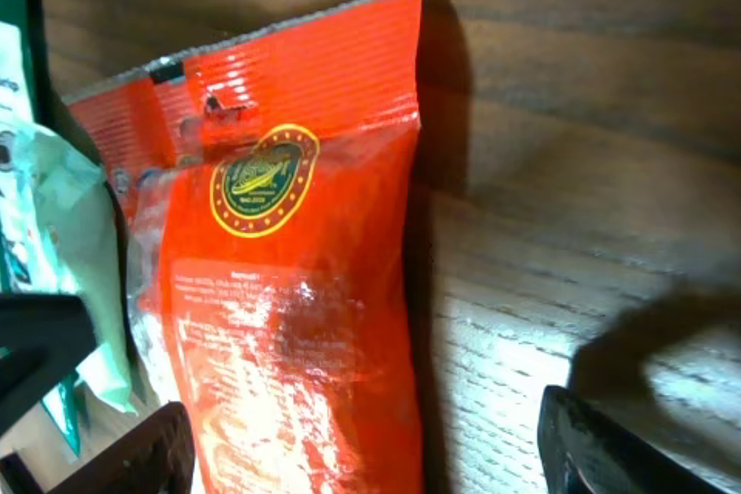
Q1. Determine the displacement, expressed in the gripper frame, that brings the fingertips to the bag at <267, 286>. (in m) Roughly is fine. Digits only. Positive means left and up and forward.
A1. (0.02, 0.02, 0.02)

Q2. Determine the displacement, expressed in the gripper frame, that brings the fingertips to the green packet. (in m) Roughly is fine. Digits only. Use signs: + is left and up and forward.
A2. (0.12, 0.01, 0.12)

